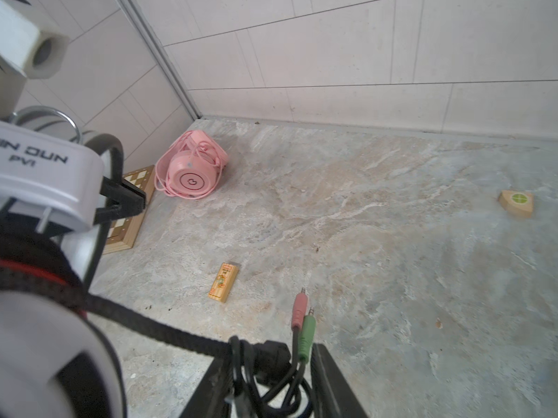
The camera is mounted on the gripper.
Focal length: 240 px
Estimate the pink headphones's real width, not how big it looks in the image. [cm] Answer: The pink headphones has a width of 16.4 cm.
Tell me: the green plug or the pink headphones, which is nearer the camera? Answer: From the camera's viewpoint, the closer of the green plug and the pink headphones is the green plug.
